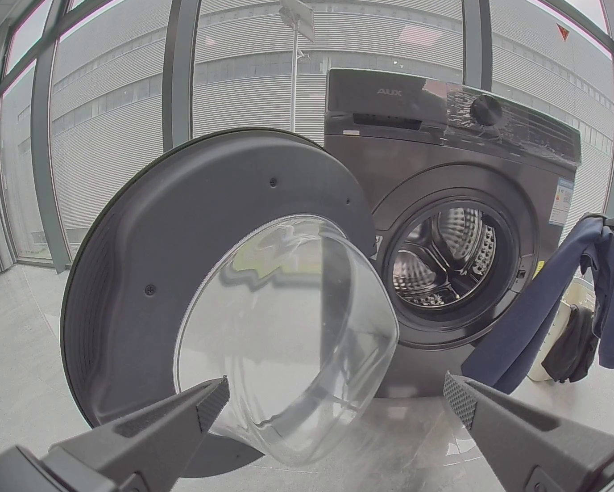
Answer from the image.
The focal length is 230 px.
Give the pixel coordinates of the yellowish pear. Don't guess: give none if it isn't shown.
none
What's the depth of the surface at x=191, y=134 in this frame? Measure in inches.
The photo places the surface at x=191, y=134 at a depth of 43.5 inches.
Depth reading at the round door at x=172, y=224? Measure in inches. Don't guess: give none if it isn't shown.
The distance between the lens and the round door at x=172, y=224 is 5.6 inches.
How far is the surface at x=213, y=90 from where the picture was taken? Measure in inches.
The distance between the lens and the surface at x=213, y=90 is 41.7 inches.
